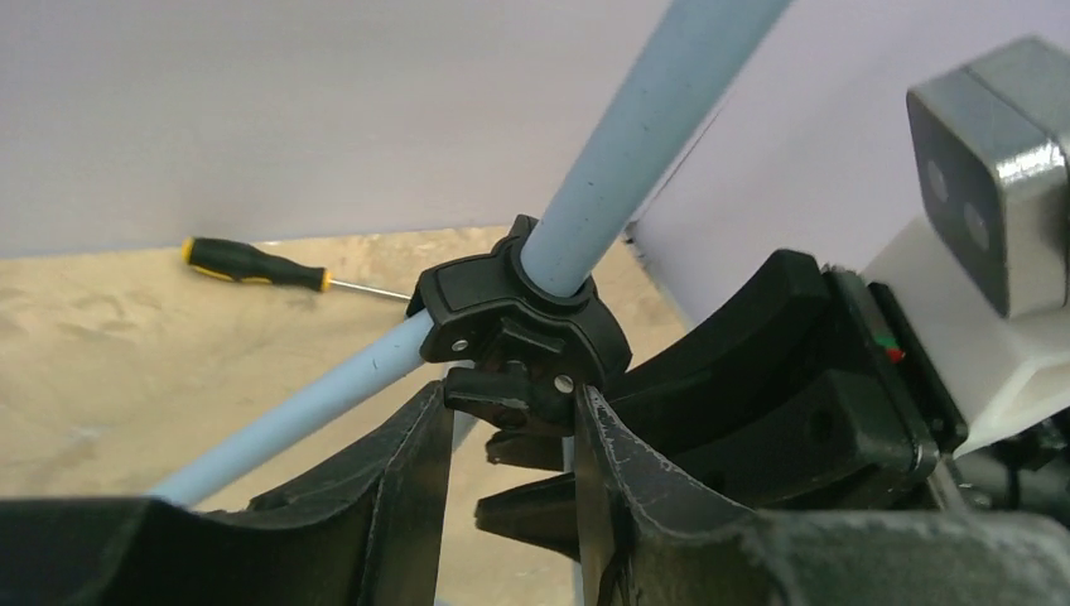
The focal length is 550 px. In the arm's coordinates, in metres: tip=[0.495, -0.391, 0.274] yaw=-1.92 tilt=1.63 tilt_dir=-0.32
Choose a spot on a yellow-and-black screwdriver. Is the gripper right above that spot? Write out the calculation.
Yellow-and-black screwdriver: pixel (252, 263)
Where the gripper would land: (515, 395)
Offset right in the picture ~ -0.135 m
Offset up in the picture ~ 0.225 m
Picture right, in the arm's axes = (cos(yaw), sin(yaw)) = (cos(-1.92), sin(-1.92)) = (-0.342, -0.940)
Picture up, in the arm's axes = (-sin(yaw), cos(yaw)) = (0.940, -0.342)
Move = offset right * picture right + offset up * picture up = -0.135 * (-0.342, -0.940) + 0.225 * (0.940, -0.342) = (0.258, 0.050) m
Target = tip + move = (0.495, -0.391) + (0.258, 0.050) = (0.753, -0.341) m
Distance to move = sqrt(0.258**2 + 0.050**2) = 0.263 m
Lined up (within 0.02 m)? 0.263 >= 0.02, so no
